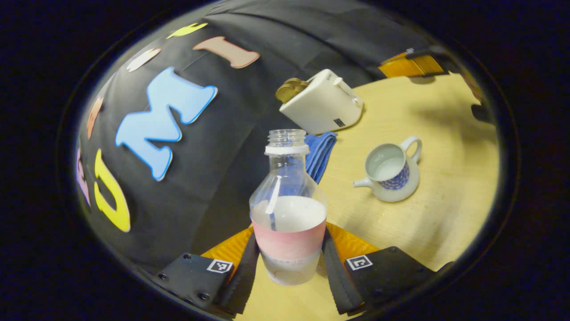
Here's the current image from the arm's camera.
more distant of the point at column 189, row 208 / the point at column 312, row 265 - the point at column 189, row 208
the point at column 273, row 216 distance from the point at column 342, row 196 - 0.180 meters
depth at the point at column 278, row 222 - 0.082 meters
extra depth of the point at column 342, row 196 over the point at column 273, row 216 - 0.144 meters
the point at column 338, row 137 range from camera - 0.337 meters
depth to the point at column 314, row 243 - 0.089 meters
